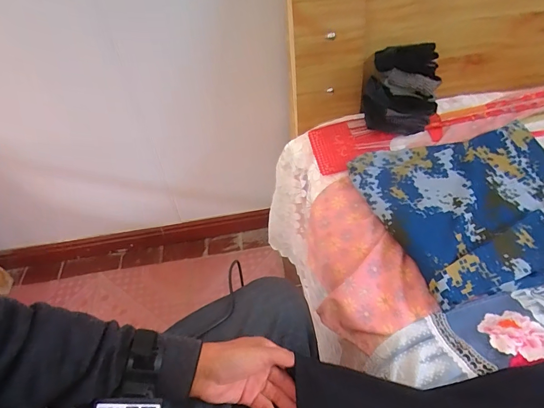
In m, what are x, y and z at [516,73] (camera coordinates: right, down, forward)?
(0.544, -0.291, 0.816)

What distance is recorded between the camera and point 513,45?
76.9cm

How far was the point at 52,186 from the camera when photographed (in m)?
1.118

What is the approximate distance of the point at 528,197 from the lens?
648mm

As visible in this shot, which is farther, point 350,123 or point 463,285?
point 350,123

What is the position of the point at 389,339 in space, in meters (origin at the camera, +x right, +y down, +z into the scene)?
(0.178, 0.206, 0.556)

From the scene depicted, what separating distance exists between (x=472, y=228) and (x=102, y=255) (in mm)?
1152

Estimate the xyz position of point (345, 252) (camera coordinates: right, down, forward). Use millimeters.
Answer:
(138, 91, 689)

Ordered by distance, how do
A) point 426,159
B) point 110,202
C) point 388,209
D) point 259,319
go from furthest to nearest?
point 110,202, point 426,159, point 388,209, point 259,319

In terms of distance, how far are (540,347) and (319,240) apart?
378mm

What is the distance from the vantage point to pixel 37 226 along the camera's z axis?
116.5 centimetres

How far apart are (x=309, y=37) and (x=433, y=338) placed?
0.558 m

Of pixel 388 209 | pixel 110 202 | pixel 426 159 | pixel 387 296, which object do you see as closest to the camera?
pixel 387 296

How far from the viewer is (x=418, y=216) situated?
642 mm

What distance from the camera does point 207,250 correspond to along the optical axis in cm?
125.5

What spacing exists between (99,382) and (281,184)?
2.109 feet

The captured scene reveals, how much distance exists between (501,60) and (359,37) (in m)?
0.344

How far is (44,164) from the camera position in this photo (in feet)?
3.578

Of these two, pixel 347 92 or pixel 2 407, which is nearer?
pixel 2 407

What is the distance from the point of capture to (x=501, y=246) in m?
0.595

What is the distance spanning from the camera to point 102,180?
3.684 feet

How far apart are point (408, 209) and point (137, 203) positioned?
85.8cm

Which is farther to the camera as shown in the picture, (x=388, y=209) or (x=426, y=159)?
(x=426, y=159)
